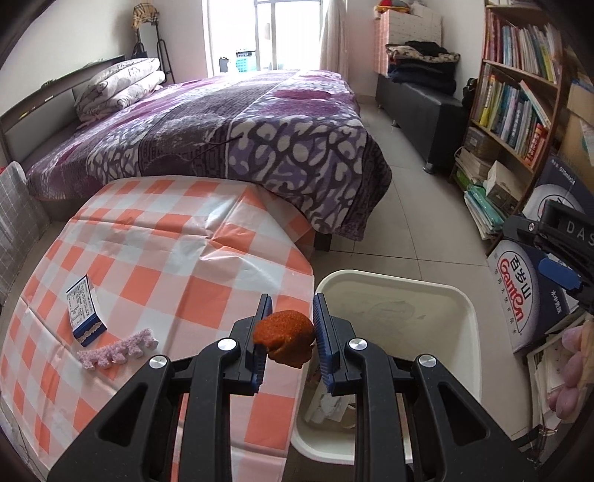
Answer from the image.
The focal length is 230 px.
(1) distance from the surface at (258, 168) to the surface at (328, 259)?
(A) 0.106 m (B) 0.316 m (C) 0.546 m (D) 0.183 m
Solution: B
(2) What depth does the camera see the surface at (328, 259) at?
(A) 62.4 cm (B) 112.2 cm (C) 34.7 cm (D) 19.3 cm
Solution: A
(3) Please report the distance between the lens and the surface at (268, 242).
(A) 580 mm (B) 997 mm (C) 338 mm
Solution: C
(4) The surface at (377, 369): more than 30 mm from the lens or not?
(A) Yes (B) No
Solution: A
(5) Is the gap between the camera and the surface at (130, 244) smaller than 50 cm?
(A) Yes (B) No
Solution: A
